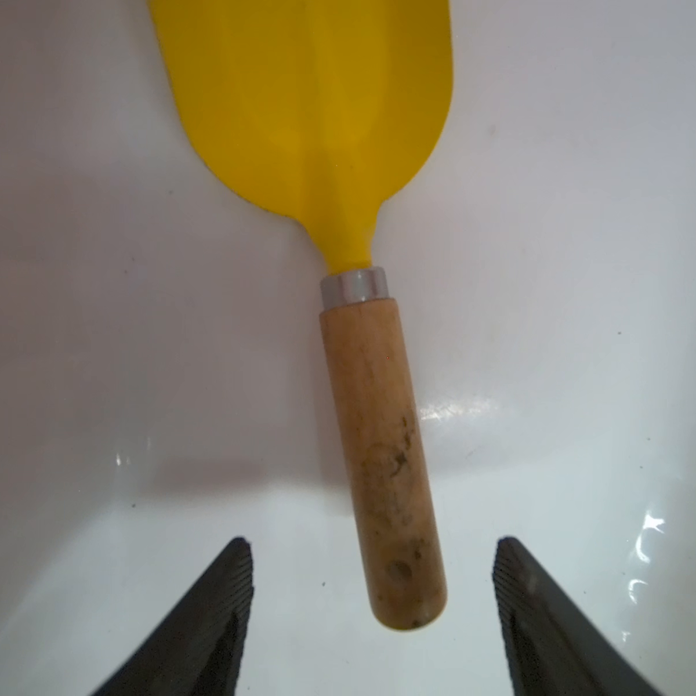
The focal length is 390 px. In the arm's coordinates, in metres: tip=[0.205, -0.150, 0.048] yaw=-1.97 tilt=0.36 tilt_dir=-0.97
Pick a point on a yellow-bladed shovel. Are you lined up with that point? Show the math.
Yellow-bladed shovel: pixel (379, 457)
Spot straight below the gripper: (368, 548)
Gap right in the image ≈ 0.003 m
Gap up in the image ≈ 0.022 m
Image right, in the arm's axes = (cos(yaw), sin(yaw)) = (cos(-1.97), sin(-1.97)) = (-0.389, -0.921)
Image up, in the arm's axes = (-sin(yaw), cos(yaw)) = (0.921, -0.389)
Move = gap right · image right + gap up · image up = 0.003 · (-0.389, -0.921) + 0.022 · (0.921, -0.389) = (0.019, -0.011) m
Target = tip + move = (0.205, -0.150) + (0.019, -0.011) = (0.224, -0.161) m
Length of the move = √(0.019² + (-0.011)²) = 0.022 m
Lined up (within 0.02 m)? 0.022 ≥ 0.02, so no
